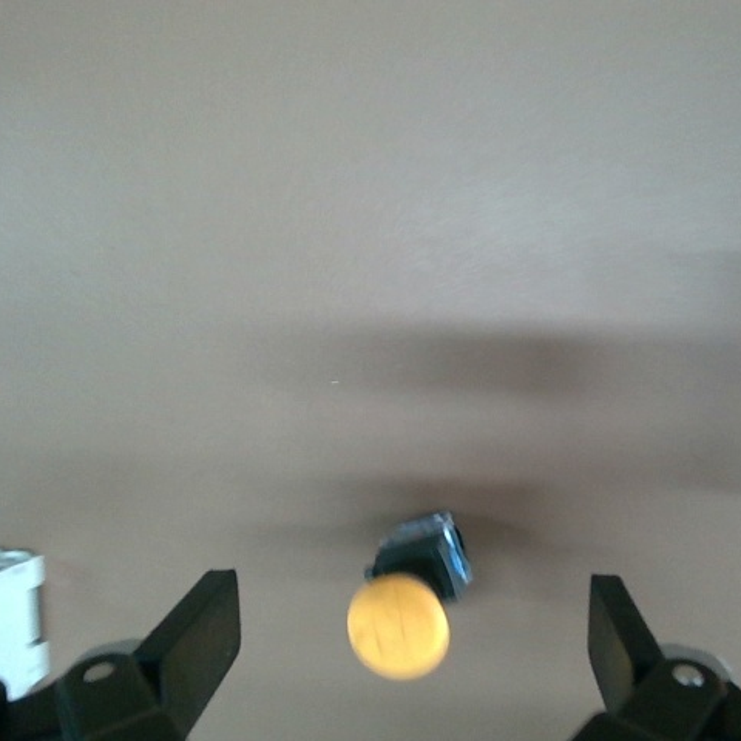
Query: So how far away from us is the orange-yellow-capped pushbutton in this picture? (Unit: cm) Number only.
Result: 22
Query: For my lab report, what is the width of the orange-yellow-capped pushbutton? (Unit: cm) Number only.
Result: 4
